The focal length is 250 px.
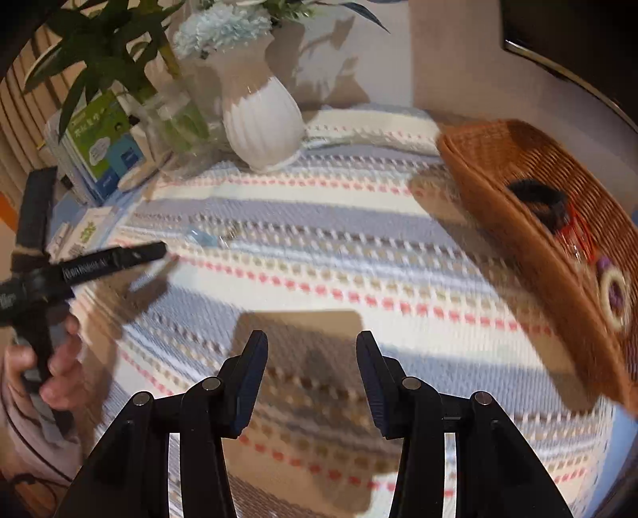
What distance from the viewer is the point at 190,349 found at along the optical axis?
0.596ft

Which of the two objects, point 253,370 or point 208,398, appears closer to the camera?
point 208,398

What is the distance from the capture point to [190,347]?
0.600 feet

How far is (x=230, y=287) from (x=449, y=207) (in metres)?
0.219

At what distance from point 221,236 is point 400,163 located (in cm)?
21.7

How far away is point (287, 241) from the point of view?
223mm

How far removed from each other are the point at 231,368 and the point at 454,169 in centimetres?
19.4

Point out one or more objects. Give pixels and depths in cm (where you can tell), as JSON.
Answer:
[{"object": "glass jar", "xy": [179, 124]}, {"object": "dark screen", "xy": [577, 48]}, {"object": "cloth", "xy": [359, 259], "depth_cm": 19.7}, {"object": "wicker basket", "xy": [499, 191], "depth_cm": 12.5}, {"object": "pale bracelet", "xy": [613, 294]}, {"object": "white ribbed vase", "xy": [260, 119], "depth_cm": 22.1}]

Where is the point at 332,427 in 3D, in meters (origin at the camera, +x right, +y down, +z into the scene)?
(0.012, 0.098, 0.133)

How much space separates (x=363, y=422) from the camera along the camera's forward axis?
0.430ft

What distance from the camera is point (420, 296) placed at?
0.553ft

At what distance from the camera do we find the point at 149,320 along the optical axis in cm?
20.7

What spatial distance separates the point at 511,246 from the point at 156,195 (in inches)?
19.13

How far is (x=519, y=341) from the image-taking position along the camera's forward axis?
0.129 metres

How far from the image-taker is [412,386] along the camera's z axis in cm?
7.4

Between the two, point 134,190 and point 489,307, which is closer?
point 489,307

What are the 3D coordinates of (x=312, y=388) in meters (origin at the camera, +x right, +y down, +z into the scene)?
(-0.001, 0.076, 0.150)

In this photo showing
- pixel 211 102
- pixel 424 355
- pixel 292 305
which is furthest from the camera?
pixel 211 102
